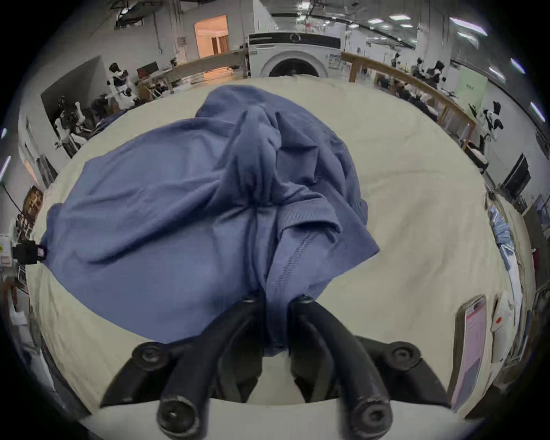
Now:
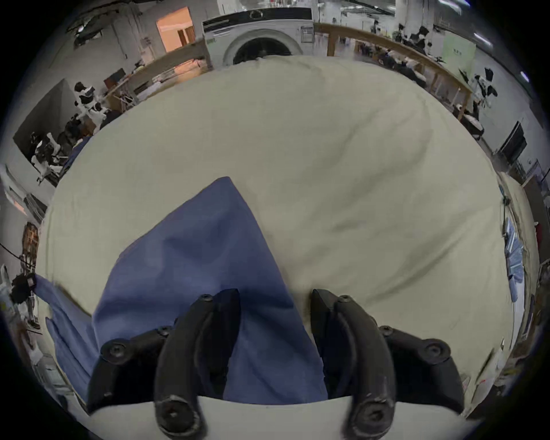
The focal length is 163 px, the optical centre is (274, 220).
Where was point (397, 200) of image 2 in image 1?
[387, 150]
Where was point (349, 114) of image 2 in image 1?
[359, 114]
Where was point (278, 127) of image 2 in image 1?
[317, 112]
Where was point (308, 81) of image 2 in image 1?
[334, 95]
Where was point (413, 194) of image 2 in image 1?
[398, 151]
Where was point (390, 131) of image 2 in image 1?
[385, 125]
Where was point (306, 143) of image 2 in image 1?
[334, 121]
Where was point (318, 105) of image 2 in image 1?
[340, 107]
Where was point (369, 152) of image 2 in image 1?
[370, 130]
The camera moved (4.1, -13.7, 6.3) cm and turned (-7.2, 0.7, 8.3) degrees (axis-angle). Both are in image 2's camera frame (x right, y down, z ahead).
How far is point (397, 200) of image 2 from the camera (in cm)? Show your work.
Match in image 1: (387, 150)
Lens distortion: too large to triangulate
Depth ~ 11.9 cm
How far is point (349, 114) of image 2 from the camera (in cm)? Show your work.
Match in image 1: (359, 114)
Lens distortion: too large to triangulate
Depth ~ 17.2 cm
